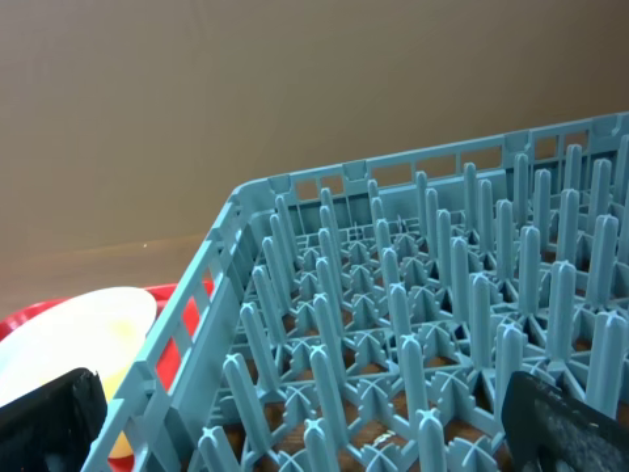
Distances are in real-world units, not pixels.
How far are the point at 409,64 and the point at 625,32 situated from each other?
0.847 ft

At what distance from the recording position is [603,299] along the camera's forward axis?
0.348m

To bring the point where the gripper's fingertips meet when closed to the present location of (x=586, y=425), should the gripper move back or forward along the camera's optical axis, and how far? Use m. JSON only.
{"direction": "back", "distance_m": 0.025}

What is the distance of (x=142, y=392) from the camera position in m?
0.246

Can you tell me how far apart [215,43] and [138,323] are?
372mm

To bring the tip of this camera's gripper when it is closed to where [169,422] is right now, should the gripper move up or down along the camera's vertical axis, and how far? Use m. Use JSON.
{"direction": "down", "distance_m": 0.083}

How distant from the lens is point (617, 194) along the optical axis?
468mm

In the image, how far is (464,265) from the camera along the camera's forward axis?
355 mm

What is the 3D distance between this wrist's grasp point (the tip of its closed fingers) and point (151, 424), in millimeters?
189

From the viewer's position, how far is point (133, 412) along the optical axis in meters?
0.232

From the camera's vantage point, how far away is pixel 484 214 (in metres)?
0.465

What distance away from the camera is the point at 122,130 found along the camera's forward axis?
62.2 cm

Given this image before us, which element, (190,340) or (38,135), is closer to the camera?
(190,340)

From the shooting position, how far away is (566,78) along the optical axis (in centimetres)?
55.0

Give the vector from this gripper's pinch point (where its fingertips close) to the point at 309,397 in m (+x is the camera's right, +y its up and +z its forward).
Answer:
(0.000, -0.083, 0.213)

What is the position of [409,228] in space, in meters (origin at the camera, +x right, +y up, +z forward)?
(0.111, 0.009, 0.505)

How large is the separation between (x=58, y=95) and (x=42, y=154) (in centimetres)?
10.2

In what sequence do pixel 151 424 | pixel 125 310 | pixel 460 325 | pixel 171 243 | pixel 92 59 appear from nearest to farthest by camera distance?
pixel 151 424 → pixel 460 325 → pixel 125 310 → pixel 92 59 → pixel 171 243

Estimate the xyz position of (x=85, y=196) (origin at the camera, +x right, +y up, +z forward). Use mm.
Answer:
(-370, 65, 673)

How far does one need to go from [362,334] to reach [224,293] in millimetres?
132

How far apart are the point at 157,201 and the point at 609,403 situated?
0.609m

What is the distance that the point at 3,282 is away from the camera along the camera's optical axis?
66.5 centimetres

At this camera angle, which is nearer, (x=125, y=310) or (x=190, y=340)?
(x=190, y=340)

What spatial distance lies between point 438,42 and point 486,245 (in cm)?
27.4

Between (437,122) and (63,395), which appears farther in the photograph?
(437,122)

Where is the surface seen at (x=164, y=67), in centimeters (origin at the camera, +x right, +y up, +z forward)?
(-20.8, 23.3, 57.9)

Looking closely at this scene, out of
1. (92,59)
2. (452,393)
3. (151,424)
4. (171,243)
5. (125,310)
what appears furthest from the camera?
(171,243)
